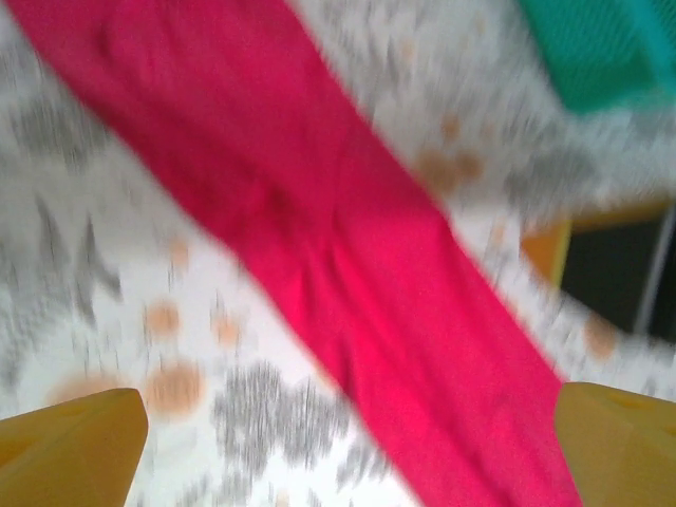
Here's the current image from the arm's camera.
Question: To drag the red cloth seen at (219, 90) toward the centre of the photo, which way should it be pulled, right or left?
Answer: right

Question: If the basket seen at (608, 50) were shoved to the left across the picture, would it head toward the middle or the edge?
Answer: the middle

